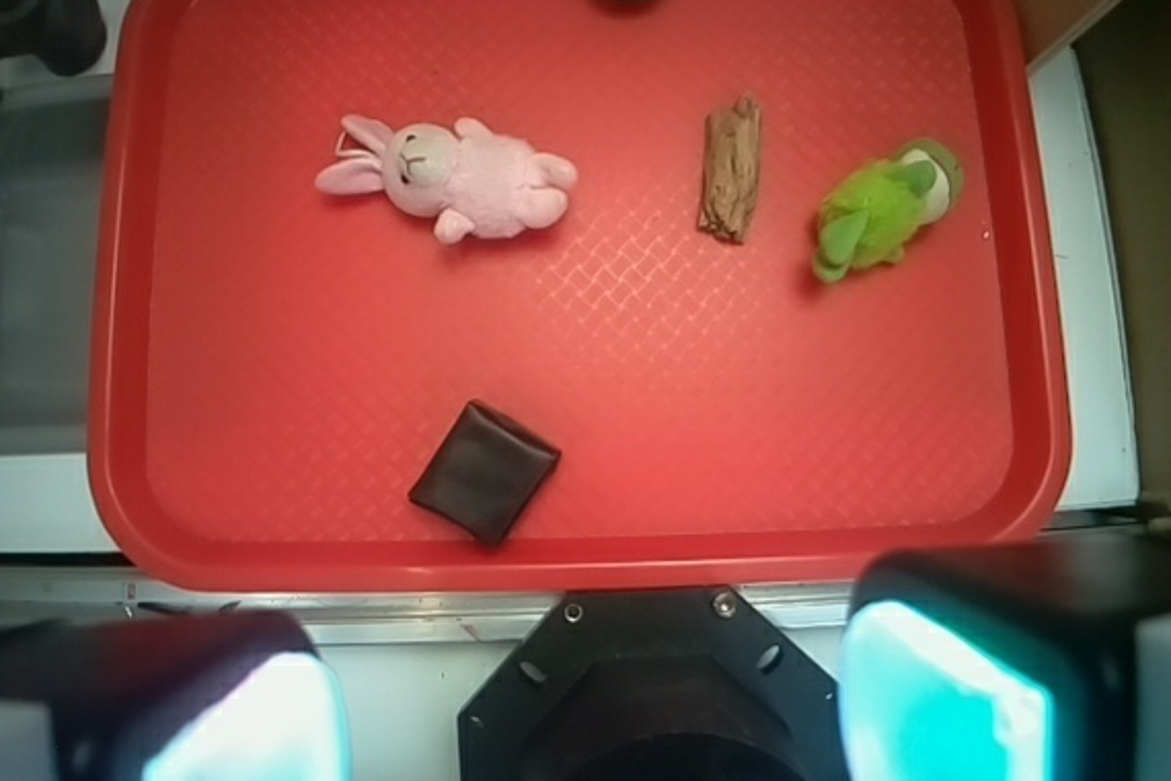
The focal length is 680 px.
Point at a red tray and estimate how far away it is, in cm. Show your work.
Position in the image: (590, 496)
Edges: (101, 252), (1048, 241)
Span in pixels = √((1048 − 101)² + (252 − 241)²) = 947 px
Physical span ≈ 41.4 cm
Distance from the camera = focal length × physical span / span in pixels = 680 × 41.4 / 947 = 29.7 cm
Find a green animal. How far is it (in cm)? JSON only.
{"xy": [882, 210], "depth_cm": 26.7}
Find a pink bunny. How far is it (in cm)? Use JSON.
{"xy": [459, 177], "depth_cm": 27.6}
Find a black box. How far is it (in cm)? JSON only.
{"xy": [483, 471], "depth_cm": 26.7}
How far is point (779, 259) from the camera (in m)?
0.300
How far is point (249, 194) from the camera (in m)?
0.300
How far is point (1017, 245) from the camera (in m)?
0.292
